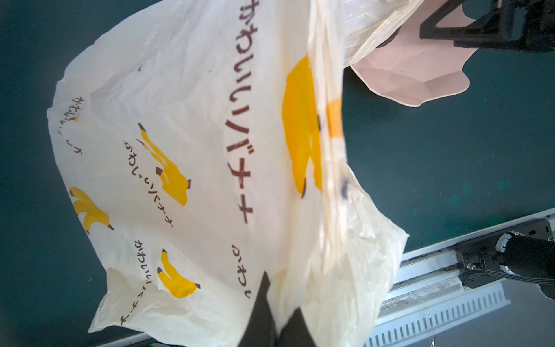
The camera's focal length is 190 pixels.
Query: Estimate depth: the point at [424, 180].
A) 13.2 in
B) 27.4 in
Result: A) 13.2 in
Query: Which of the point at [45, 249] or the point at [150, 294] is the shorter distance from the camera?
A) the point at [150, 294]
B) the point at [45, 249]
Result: A) the point at [150, 294]
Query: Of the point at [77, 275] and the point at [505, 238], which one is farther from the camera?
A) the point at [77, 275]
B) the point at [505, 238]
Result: B) the point at [505, 238]
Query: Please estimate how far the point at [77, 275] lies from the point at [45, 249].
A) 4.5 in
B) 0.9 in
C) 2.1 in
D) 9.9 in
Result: C) 2.1 in
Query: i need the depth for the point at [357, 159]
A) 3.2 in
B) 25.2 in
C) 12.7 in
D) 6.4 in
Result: C) 12.7 in
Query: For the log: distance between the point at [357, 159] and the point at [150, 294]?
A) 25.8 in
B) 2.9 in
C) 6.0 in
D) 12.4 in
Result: D) 12.4 in
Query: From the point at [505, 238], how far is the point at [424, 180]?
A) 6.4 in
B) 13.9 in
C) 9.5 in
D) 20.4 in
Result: A) 6.4 in
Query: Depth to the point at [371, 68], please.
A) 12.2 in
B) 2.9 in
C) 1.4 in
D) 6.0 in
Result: A) 12.2 in
